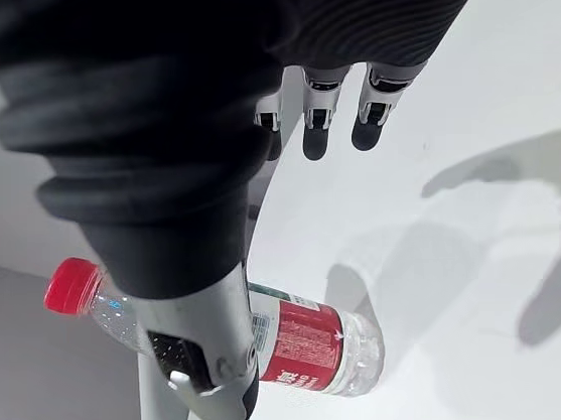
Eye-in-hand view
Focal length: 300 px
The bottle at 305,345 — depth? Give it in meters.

0.207

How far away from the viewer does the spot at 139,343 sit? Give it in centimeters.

18.0

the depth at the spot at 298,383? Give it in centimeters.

20.9

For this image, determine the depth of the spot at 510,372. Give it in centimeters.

13.7

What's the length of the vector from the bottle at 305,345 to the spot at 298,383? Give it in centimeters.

2.7

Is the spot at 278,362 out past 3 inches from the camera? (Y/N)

Y

